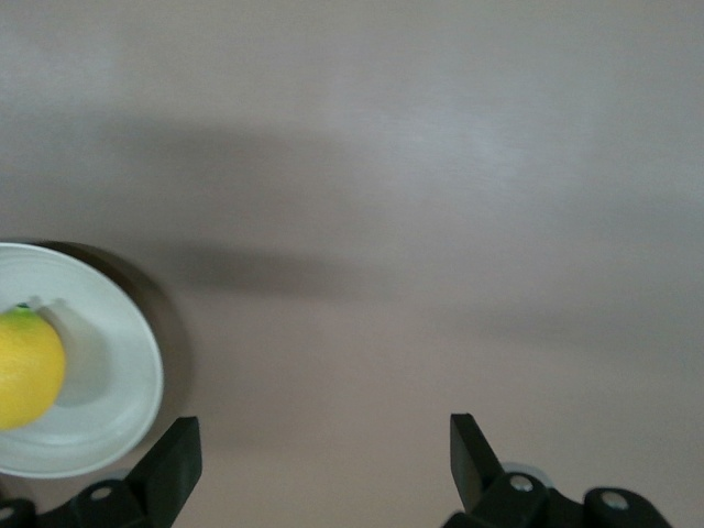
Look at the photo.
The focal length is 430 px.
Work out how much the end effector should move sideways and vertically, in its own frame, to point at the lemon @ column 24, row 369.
Move 211 mm left and 24 mm down.

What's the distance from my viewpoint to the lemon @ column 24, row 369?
About 285 mm from the camera.

